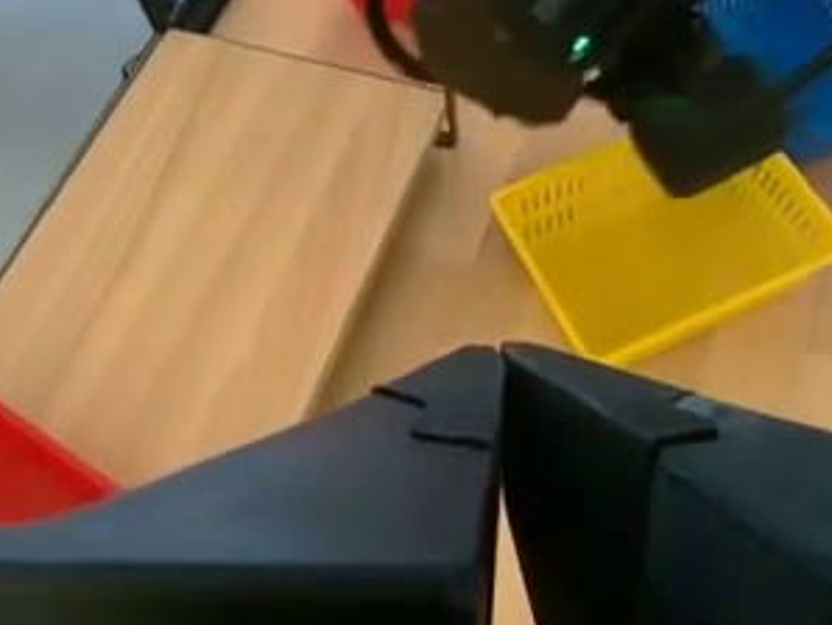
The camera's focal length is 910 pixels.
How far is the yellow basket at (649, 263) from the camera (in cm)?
49.4
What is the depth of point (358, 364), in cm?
51.4
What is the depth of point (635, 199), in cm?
54.0
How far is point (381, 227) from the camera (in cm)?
50.8
